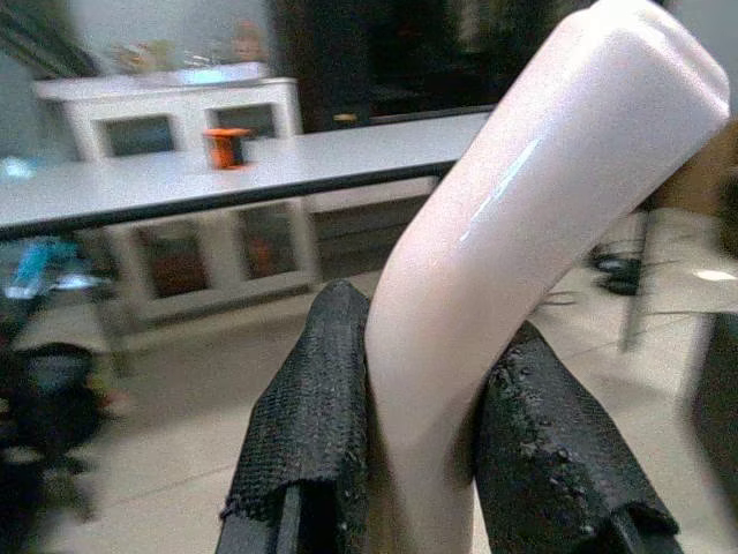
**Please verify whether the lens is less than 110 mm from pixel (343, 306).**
Yes

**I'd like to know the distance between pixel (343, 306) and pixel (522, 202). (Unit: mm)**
My estimate is 32 mm.

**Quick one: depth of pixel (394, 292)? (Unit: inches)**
About 2.7 in from the camera.

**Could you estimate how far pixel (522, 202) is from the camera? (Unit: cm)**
6.3 cm from the camera.

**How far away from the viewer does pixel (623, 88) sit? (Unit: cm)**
5.9 cm.

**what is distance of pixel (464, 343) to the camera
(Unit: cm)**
Depth: 6.6 cm.

